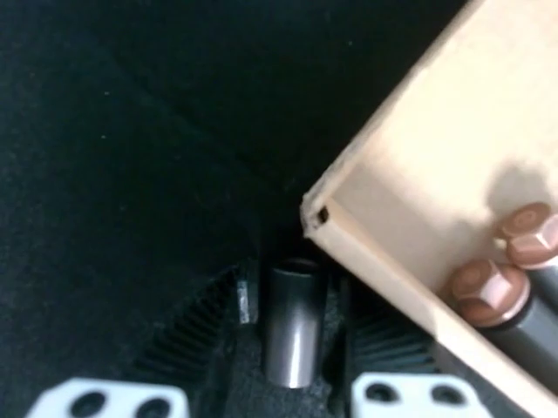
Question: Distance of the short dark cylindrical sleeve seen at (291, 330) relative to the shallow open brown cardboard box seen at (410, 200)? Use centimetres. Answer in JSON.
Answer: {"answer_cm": 5.3}

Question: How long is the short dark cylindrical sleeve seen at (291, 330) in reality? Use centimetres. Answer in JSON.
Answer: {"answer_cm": 3.7}

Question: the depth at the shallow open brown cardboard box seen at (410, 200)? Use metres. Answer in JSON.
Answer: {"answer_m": 0.122}

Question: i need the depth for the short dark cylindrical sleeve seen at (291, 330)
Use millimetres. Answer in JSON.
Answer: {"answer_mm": 108}

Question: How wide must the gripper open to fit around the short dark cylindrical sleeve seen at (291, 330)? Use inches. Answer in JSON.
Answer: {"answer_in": 0.6}

